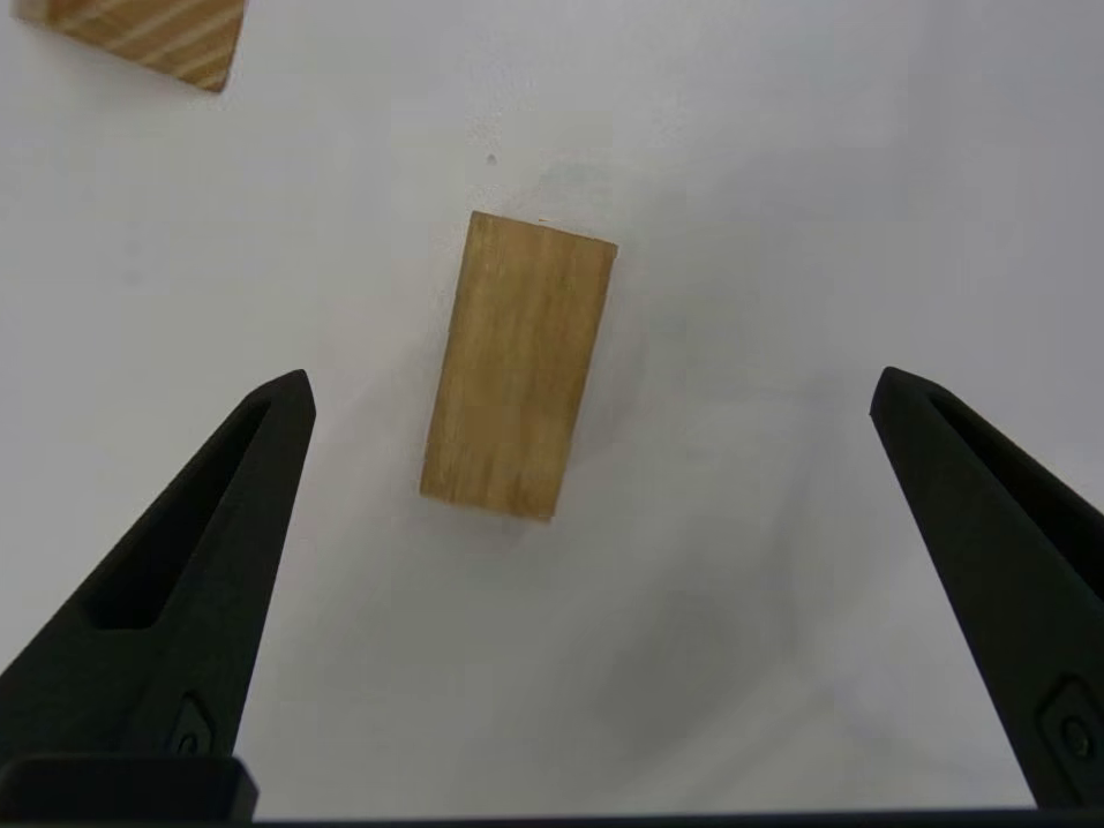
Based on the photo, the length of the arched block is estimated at 6.1 centimetres.
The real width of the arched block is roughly 3.0 centimetres.
